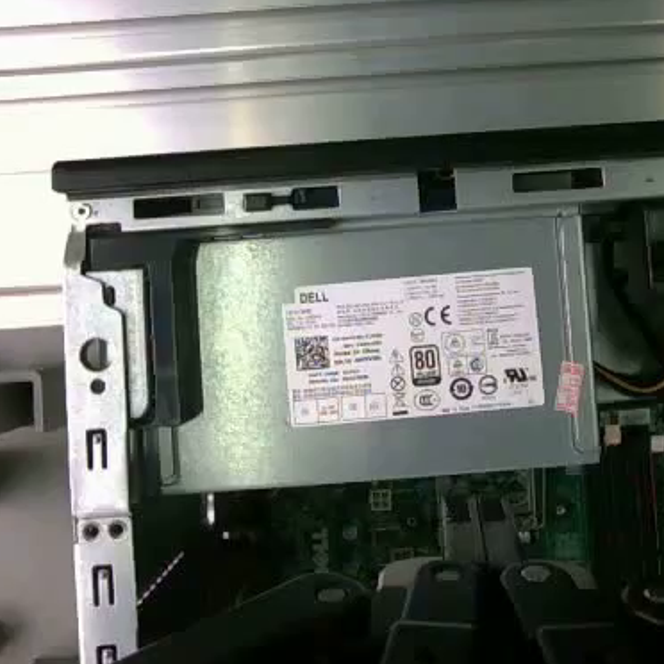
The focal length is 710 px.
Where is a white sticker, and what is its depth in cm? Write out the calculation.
Location: (415, 345)
Opposite edges: (287, 358), (537, 336)
Apparent size = √((537 − 287)² + (358 − 336)²) = 251 px
Actual size ≈ 7.7 cm
Distance = focal length × actual size ÷ apparent size = 710 × 7.7 ÷ 251 = 21.8 cm
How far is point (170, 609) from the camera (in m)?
0.225
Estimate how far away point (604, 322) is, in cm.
36.6
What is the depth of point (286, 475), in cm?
21.4
